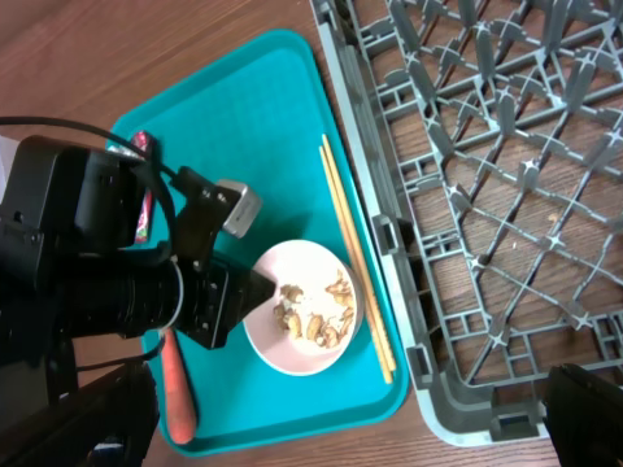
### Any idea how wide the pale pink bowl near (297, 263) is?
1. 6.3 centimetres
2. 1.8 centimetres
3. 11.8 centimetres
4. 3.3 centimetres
3.

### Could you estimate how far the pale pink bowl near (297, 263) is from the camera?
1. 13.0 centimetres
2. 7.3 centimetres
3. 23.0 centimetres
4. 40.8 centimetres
4.

